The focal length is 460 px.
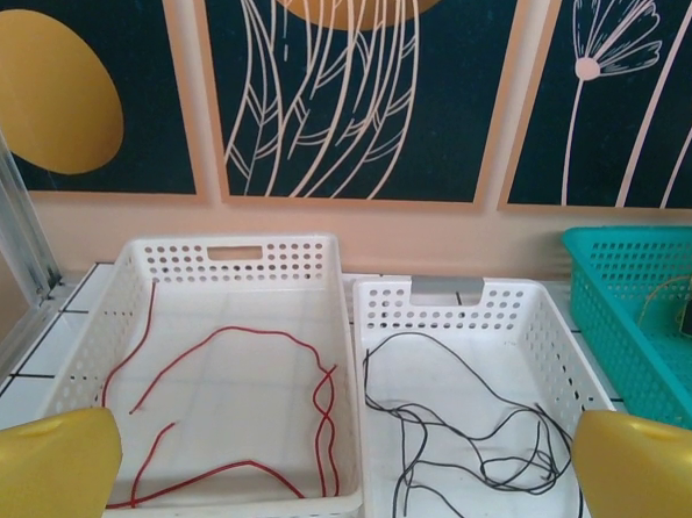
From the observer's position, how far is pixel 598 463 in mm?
87

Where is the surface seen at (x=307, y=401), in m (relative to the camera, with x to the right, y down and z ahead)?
(-0.039, 0.144, 0.462)

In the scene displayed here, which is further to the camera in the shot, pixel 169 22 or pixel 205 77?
pixel 205 77

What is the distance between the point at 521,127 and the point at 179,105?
0.387 meters

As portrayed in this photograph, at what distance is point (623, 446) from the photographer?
8.0 centimetres

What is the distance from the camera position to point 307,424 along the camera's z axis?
441mm

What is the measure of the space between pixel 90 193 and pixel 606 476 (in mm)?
631

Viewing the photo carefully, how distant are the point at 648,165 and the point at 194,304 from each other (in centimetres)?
57.8

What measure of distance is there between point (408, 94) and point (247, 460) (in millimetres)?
407

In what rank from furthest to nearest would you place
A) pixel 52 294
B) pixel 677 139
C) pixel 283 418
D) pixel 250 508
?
pixel 52 294 > pixel 677 139 > pixel 283 418 > pixel 250 508

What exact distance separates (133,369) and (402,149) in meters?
0.390

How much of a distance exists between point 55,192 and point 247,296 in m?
0.278

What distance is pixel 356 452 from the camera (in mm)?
341

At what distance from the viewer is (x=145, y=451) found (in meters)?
0.412

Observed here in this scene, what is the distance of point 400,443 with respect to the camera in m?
0.429

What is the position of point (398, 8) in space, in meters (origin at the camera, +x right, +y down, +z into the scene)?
(0.052, -0.248, 0.456)

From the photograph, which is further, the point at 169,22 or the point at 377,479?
the point at 169,22

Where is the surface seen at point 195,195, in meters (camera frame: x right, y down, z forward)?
(-0.190, -0.080, 0.579)

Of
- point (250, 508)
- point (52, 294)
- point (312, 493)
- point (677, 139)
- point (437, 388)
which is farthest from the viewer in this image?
point (52, 294)

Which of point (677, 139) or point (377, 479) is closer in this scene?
point (377, 479)

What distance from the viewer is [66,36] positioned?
18.50 inches

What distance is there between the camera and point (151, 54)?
48.1 centimetres

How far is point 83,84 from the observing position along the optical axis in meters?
0.498
